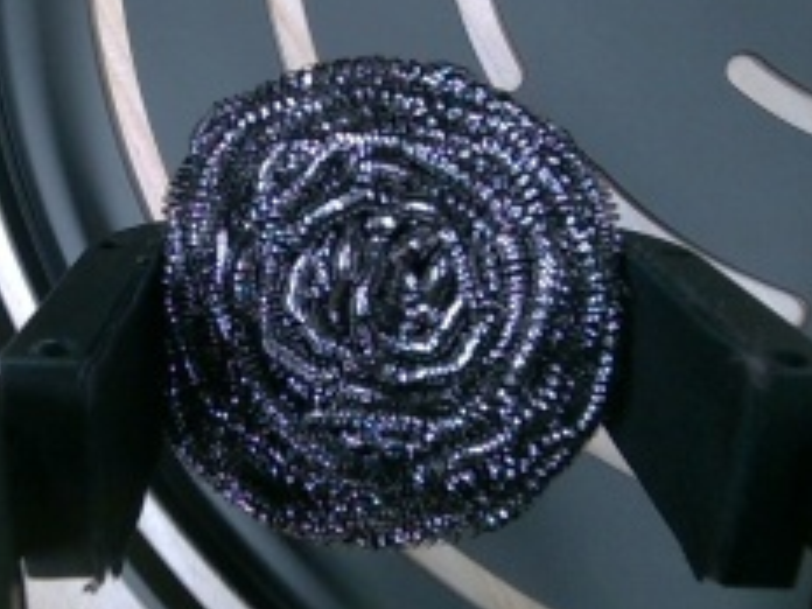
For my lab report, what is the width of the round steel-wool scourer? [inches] about 1.7 inches
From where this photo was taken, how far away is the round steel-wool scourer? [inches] about 2.8 inches
